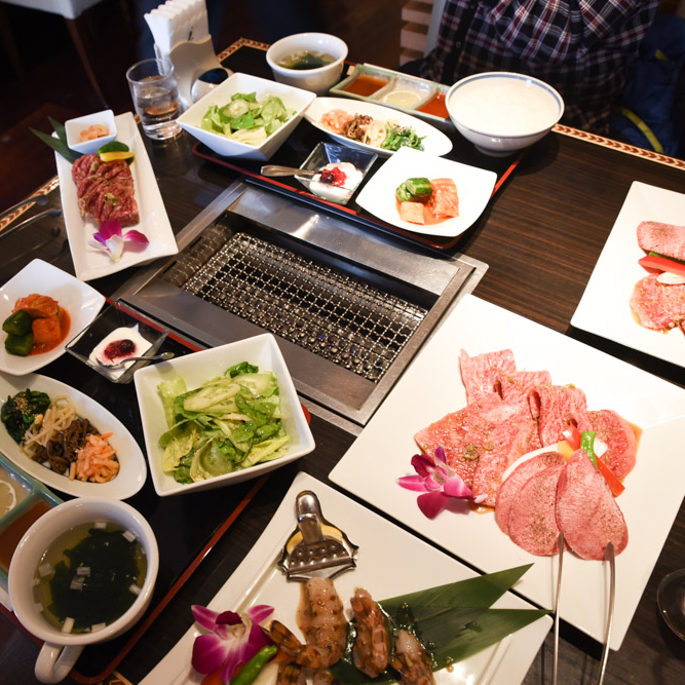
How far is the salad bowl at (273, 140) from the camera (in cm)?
94.8
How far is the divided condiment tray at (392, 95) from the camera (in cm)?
97.5
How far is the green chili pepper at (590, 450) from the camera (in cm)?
61.7
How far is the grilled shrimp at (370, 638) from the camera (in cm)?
53.4
